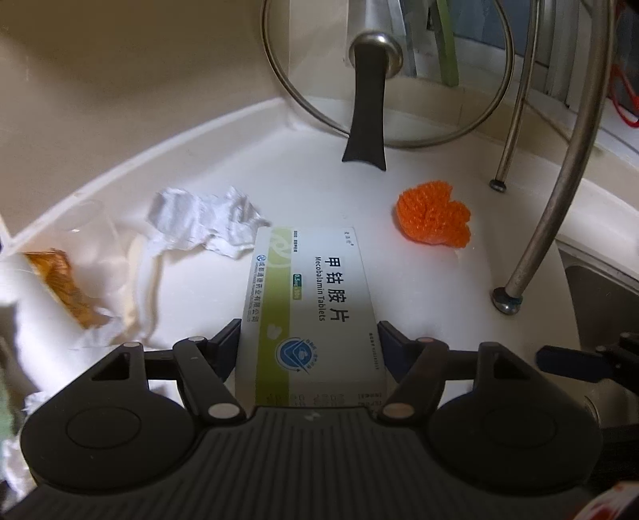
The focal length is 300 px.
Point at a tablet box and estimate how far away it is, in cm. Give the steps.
Pixel: (312, 316)
Edge pixels: (242, 318), (375, 315)
Size in the image = √((375 − 242)² + (318 − 315)²) = 133 px
Physical size ≈ 6.6 cm
Depth = focal length × physical size ÷ size in the image = 300 × 6.6 ÷ 133 = 14.9 cm
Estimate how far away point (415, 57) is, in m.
0.37
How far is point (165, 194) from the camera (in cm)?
19.5
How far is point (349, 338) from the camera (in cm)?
13.4
